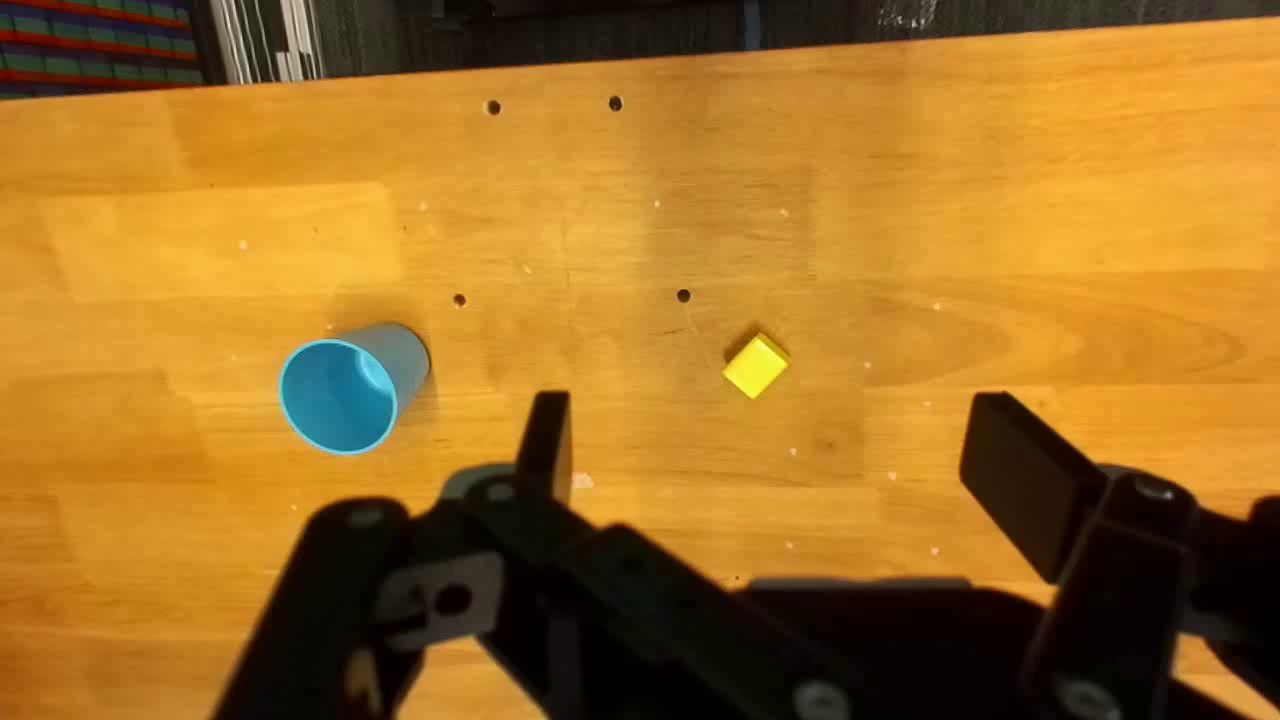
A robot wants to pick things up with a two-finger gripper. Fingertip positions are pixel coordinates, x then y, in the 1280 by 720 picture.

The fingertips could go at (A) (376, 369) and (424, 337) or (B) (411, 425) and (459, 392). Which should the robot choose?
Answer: A

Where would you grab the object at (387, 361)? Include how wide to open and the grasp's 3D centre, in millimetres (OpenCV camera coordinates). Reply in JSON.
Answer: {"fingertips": [[370, 371], [440, 368]], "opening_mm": 50, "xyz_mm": [-160, 5, 492]}

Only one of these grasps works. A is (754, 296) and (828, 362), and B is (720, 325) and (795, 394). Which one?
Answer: B

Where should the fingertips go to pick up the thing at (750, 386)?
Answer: [[727, 339], [784, 385]]

